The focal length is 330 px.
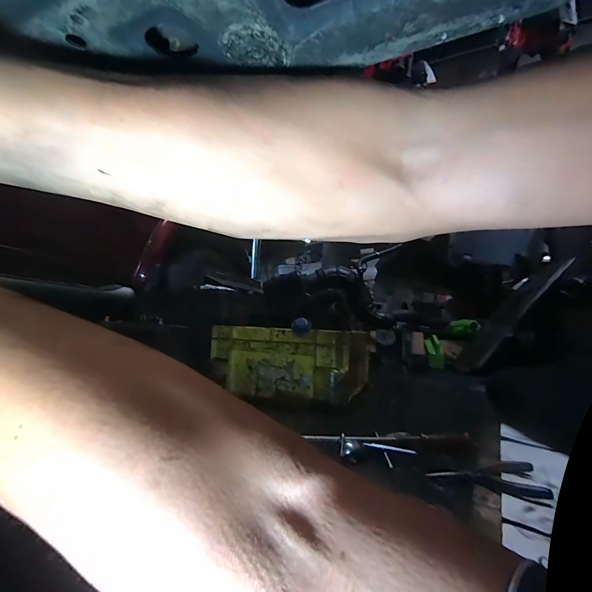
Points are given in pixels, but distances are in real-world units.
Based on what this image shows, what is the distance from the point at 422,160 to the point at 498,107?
3.9 cm

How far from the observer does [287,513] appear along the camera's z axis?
0.429 feet

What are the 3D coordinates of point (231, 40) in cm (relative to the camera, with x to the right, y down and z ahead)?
(-3.4, -13.4, 17.2)

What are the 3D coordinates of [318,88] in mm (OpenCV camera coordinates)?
(12, -108, 170)

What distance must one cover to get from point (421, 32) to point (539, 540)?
0.444 m

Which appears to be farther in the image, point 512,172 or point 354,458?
point 354,458

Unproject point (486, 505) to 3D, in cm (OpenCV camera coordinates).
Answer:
(23.1, 25.3, 39.6)

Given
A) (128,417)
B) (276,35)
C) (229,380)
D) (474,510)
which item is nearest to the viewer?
(128,417)

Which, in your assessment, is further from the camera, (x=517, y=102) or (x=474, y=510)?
(x=474, y=510)

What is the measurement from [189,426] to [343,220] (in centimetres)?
13.2

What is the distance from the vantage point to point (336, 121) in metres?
0.170

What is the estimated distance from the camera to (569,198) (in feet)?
0.504

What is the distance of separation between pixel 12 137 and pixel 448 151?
0.213 m

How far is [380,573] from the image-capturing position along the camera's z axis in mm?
109

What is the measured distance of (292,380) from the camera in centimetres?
86.2

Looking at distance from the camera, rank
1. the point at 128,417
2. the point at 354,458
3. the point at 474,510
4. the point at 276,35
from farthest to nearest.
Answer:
the point at 354,458 → the point at 474,510 → the point at 276,35 → the point at 128,417

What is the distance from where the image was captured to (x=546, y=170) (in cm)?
15.0

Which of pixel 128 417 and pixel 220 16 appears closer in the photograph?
pixel 128 417

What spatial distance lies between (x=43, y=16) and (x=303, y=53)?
13.2 centimetres

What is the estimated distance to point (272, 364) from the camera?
2.898ft

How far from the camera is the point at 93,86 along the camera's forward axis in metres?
0.157

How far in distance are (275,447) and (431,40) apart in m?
0.216

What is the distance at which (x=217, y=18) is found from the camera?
0.159m
